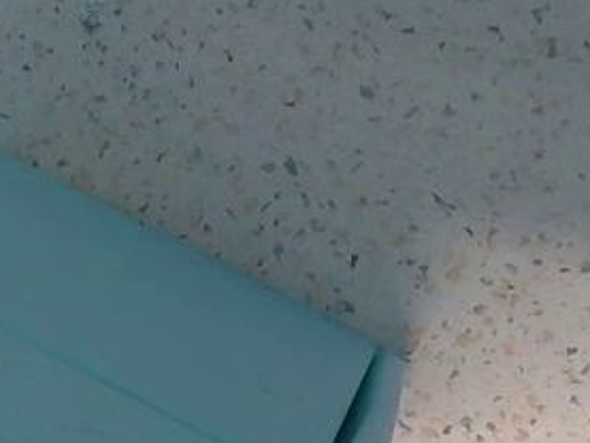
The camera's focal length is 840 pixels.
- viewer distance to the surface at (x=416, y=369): 20.4 centimetres.
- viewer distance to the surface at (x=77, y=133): 23.8 centimetres.
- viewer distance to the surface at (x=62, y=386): 10.1 centimetres.
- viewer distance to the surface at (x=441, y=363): 20.3 centimetres.
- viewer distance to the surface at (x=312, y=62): 21.9 centimetres.
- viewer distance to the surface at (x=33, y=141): 24.2 centimetres.
